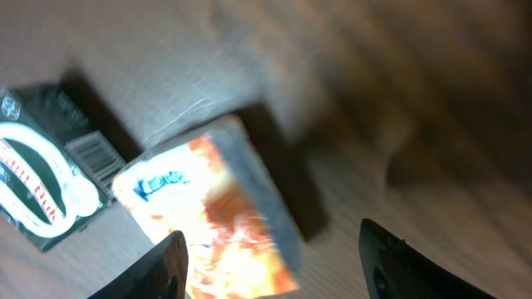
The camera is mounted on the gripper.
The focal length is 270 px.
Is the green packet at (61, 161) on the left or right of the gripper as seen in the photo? left
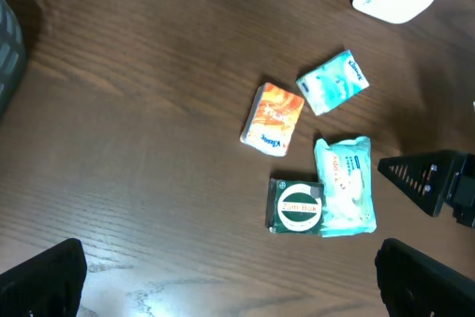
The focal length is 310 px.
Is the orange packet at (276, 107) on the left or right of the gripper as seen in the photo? right
